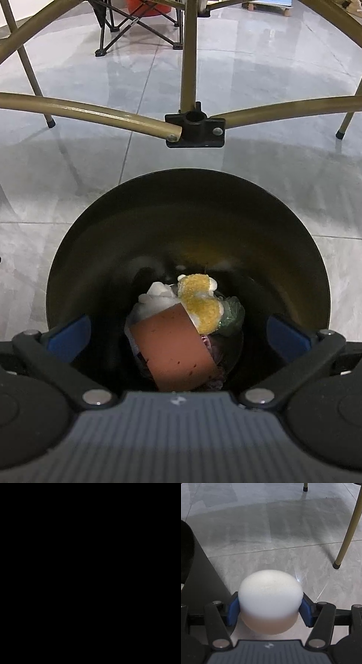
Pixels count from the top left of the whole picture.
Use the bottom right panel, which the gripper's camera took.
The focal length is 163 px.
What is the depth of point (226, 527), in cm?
61.5
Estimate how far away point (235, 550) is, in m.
0.548
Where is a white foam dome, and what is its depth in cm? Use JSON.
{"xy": [270, 591], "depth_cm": 11.3}
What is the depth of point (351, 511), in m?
0.630
